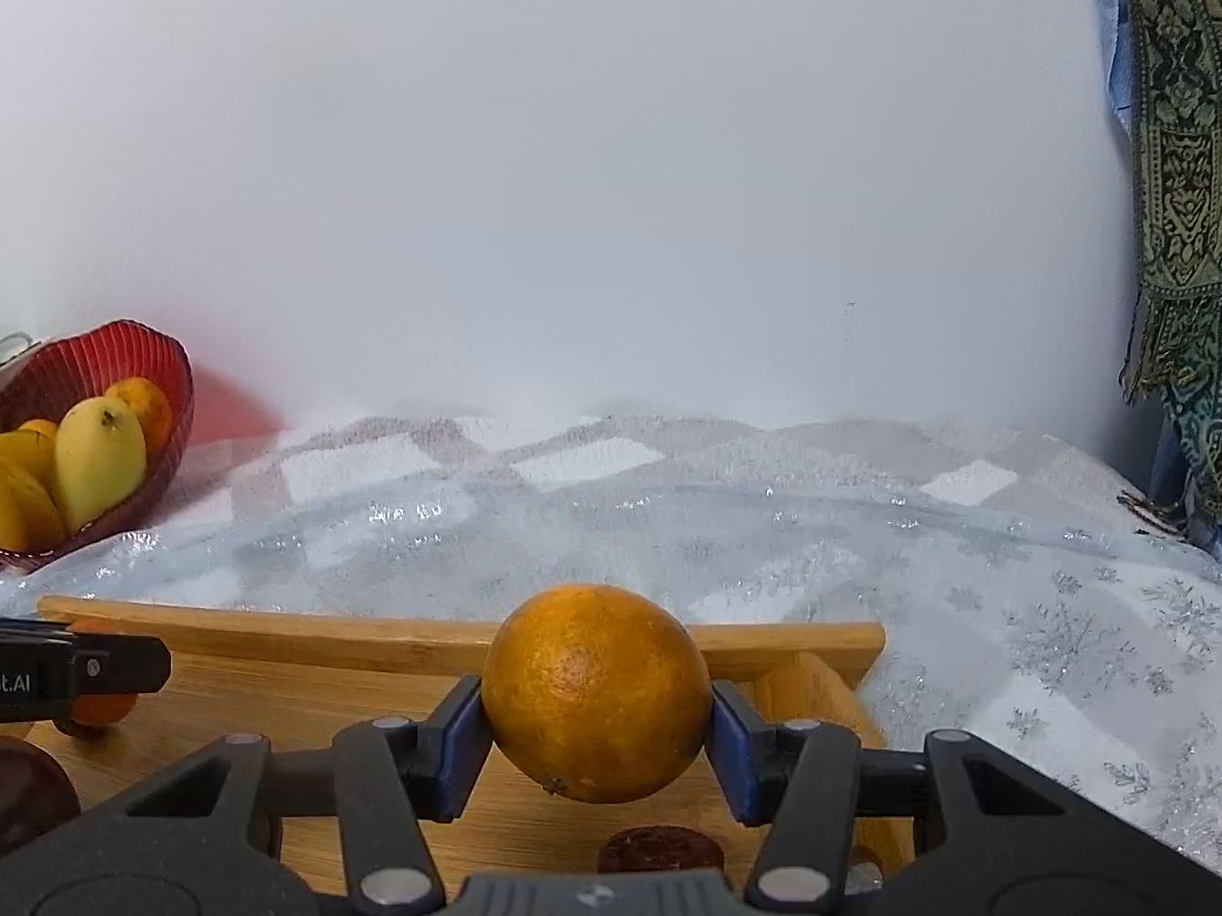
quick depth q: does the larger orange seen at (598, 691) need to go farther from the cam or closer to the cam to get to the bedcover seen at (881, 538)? farther
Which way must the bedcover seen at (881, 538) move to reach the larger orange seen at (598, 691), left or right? left
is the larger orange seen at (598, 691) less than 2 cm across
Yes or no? no
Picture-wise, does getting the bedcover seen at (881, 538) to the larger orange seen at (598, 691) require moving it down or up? down
